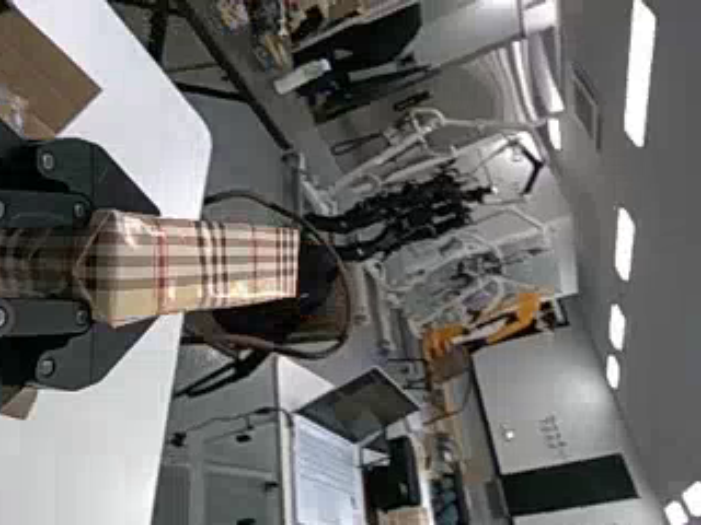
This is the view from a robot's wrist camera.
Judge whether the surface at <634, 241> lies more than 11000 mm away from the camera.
No.
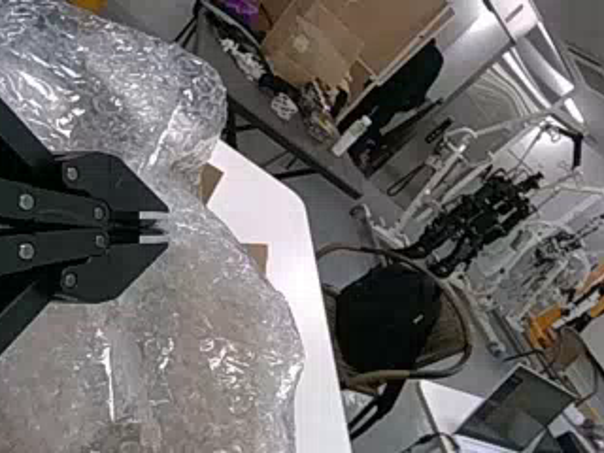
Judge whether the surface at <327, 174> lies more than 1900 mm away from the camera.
No.
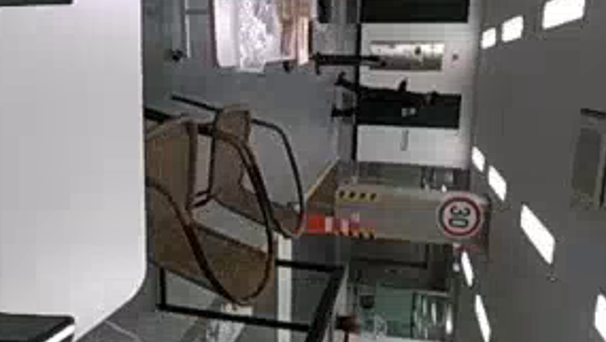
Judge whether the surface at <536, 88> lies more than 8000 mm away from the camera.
No.
